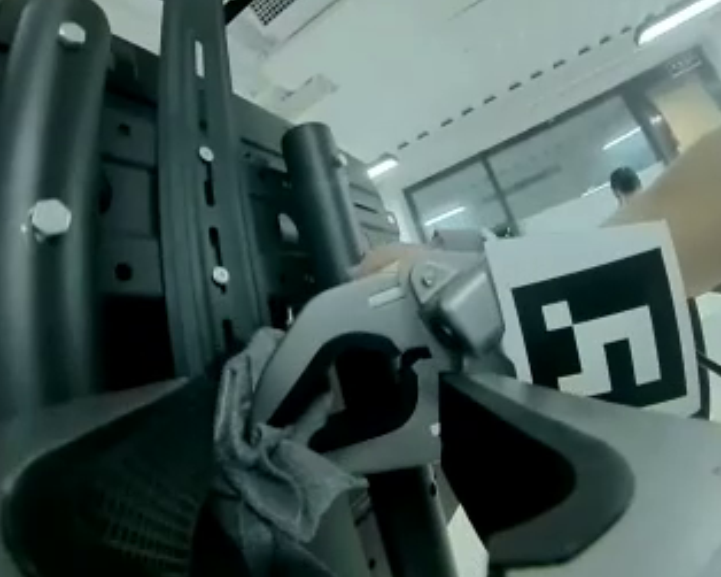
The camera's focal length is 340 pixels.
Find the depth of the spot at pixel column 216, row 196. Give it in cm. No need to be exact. Maybe 22 centimetres.
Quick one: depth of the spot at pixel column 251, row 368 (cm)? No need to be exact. Roughly 18 centimetres.
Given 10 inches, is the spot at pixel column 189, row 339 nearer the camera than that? yes
